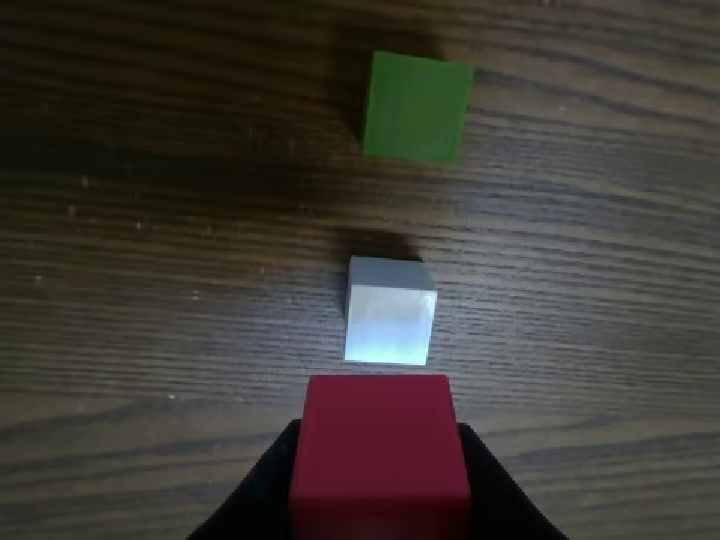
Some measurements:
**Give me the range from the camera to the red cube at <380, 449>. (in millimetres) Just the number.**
76

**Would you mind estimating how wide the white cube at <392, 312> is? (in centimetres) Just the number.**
2.7

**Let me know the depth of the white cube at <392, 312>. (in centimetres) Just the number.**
14.7

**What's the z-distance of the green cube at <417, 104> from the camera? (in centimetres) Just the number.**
12.5

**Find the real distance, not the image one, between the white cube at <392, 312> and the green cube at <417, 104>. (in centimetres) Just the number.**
6.0

